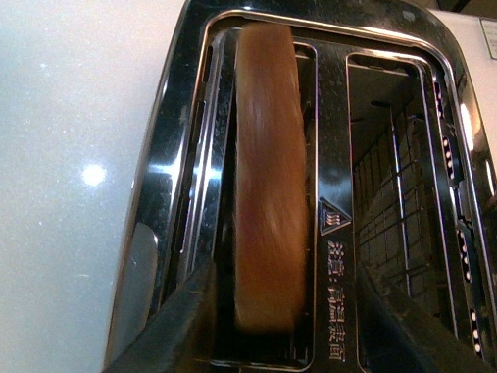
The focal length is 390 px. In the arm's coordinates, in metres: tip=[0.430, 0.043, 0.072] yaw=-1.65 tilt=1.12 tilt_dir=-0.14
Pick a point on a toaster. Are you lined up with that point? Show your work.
Toaster: at (333, 14)
Where the gripper would land if it went straight down: (276, 286)
Offset right in the image ≈ 0.033 m
Offset up in the image ≈ 0.143 m
Image right, in the arm's axes = (cos(yaw), sin(yaw)) = (cos(-1.65), sin(-1.65)) = (-0.079, -0.997)
Image up, in the arm's axes = (-sin(yaw), cos(yaw)) = (0.997, -0.079)
Move = offset right × image right + offset up × image up = 0.033 × (-0.079, -0.997) + 0.143 × (0.997, -0.079) = (0.140, -0.044) m
New position = tip + move = (0.430, 0.043) + (0.140, -0.044) = (0.570, -0.001) m
Distance to move = √(0.140² + (-0.044)²) = 0.147 m
Lined up (within 0.02 m)? 0.147 ≥ 0.02, so no
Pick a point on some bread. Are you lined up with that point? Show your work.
Bread: at (271, 169)
Where the gripper would land if it went straight down: (276, 286)
Offset right in the image ≈ -0.003 m
Offset up in the image ≈ 0.030 m
Image right, in the arm's axes = (cos(yaw), sin(yaw)) = (cos(-1.65), sin(-1.65)) = (-0.079, -0.997)
Image up, in the arm's axes = (-sin(yaw), cos(yaw)) = (0.997, -0.079)
Move = offset right × image right + offset up × image up = -0.003 × (-0.079, -0.997) + 0.030 × (0.997, -0.079) = (0.030, 0.001) m
New position = tip + move = (0.430, 0.043) + (0.030, 0.001) = (0.460, 0.044) m
Distance to move = √(0.030² + 0.001²) = 0.030 m
Lined up (within 0.02 m)? 0.030 ≥ 0.02, so no
